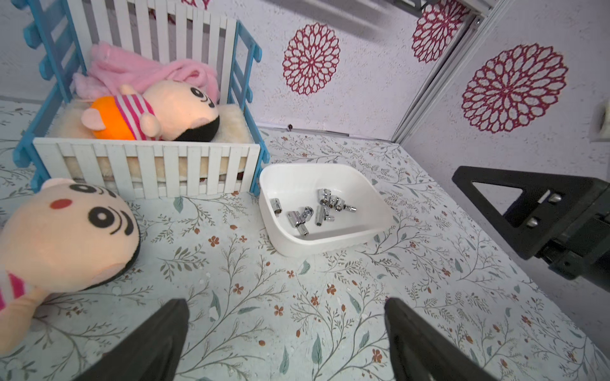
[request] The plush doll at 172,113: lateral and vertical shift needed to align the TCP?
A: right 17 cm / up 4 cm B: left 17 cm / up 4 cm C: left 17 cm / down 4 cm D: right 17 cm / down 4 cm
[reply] B
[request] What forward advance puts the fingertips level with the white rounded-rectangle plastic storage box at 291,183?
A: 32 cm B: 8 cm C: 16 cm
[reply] A
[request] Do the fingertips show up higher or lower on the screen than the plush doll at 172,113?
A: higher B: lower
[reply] B
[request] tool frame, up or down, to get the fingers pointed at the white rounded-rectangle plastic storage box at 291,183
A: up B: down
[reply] B
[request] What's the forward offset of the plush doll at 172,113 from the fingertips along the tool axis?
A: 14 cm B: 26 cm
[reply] B
